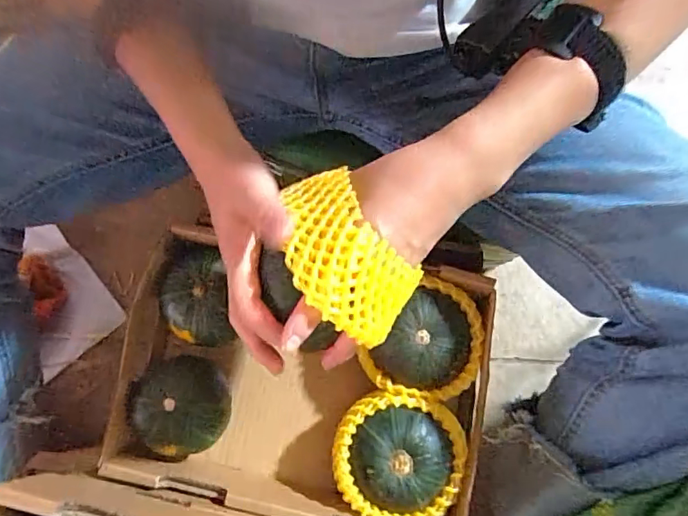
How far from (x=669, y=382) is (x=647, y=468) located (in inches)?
3.05

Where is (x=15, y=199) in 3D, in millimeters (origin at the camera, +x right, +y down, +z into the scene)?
(-272, -48, 411)

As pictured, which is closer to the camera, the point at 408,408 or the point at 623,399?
the point at 623,399

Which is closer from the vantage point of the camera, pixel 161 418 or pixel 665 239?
pixel 665 239

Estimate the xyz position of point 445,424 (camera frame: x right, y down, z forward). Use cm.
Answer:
(8.7, 14.4, 42.9)

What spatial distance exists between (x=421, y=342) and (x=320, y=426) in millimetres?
137

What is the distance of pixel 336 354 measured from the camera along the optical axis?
33.6 centimetres

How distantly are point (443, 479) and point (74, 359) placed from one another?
482 millimetres

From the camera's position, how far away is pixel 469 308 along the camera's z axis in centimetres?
44.1

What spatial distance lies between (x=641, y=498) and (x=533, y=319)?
0.28 meters

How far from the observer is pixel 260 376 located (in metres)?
0.49

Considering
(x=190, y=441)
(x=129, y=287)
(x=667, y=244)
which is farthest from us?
(x=129, y=287)

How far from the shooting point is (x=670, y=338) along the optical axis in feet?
1.07

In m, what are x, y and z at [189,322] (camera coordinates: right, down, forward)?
(-0.137, 0.058, 0.442)

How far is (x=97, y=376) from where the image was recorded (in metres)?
0.64

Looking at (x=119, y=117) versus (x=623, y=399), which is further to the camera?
(x=119, y=117)

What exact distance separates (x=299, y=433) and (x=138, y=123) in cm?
32.2

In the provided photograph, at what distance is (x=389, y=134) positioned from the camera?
46.5 centimetres

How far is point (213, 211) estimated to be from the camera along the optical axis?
338mm

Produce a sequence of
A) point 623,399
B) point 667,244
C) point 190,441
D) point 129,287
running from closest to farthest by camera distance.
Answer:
point 667,244, point 623,399, point 190,441, point 129,287

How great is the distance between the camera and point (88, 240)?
2.166ft

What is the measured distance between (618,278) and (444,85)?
202mm

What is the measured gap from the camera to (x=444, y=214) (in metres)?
0.32
